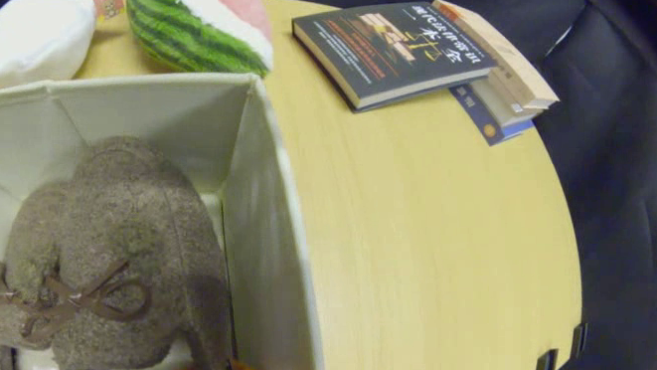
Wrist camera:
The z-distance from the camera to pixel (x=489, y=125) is 486 mm.
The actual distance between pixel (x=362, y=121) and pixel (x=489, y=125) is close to 258 mm.
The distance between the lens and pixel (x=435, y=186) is 393 mm.
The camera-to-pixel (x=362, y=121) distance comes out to 393 mm.
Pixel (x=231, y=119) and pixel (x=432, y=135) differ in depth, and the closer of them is pixel (x=231, y=119).
